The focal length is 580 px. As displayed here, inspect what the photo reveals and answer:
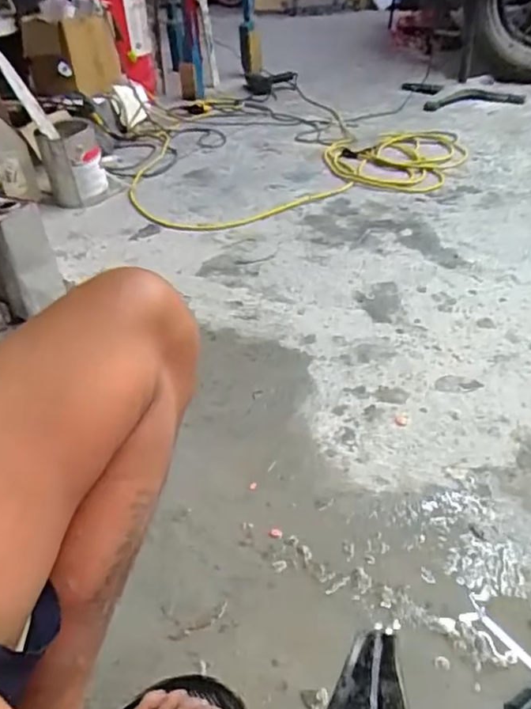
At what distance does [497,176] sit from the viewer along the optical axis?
5.524 feet

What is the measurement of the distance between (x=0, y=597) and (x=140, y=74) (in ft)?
8.45

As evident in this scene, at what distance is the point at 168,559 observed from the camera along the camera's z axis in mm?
730

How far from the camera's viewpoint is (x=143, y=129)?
213.9cm

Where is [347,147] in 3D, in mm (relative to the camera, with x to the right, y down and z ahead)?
(277, -700, 1951)

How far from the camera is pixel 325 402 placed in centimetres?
95.1

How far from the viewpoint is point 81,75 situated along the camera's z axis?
2149 mm

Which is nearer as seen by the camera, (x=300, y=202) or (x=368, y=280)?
(x=368, y=280)

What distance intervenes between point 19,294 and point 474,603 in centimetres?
97.5

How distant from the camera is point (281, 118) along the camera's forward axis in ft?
7.54

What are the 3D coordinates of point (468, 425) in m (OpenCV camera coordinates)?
(0.311, 0.109, 0.884)

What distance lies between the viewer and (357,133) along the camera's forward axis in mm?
2116

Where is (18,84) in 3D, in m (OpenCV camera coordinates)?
(-0.691, -0.755, 1.607)

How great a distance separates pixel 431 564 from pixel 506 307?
63.0 centimetres

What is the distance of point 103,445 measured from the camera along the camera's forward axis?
430 mm

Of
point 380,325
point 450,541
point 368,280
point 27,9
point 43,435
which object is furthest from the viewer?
point 27,9

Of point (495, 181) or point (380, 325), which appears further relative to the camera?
point (495, 181)

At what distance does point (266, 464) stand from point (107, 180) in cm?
123.7

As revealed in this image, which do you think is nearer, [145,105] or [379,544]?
[379,544]

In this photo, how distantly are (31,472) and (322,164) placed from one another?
5.219ft

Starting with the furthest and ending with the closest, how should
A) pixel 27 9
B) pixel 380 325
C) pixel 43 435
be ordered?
pixel 27 9
pixel 380 325
pixel 43 435

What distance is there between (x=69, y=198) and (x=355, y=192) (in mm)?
826

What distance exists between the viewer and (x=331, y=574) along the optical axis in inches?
27.68
